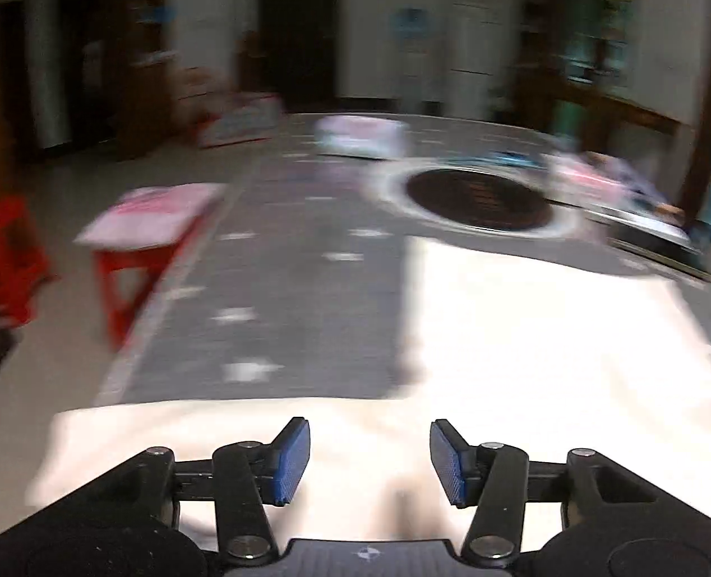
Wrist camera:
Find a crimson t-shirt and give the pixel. I can't tell, because I don't see any crimson t-shirt.
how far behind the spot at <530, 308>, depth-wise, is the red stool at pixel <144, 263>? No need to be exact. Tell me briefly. 56 cm.
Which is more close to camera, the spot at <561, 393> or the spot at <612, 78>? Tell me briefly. Pretty sure it's the spot at <561, 393>.
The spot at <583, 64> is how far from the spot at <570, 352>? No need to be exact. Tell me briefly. ~441 cm
